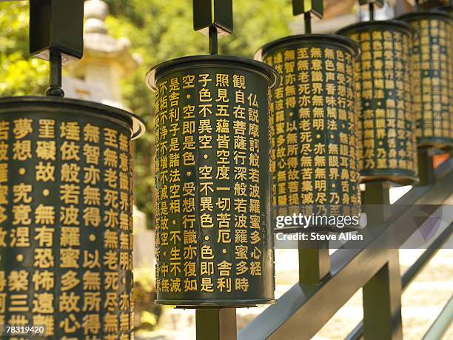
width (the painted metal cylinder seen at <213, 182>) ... 0.17 m
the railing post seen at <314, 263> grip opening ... 0.06 m
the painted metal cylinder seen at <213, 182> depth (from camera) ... 1.46 m
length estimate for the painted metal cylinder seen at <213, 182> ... 0.38 m
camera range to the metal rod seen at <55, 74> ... 1.31 m
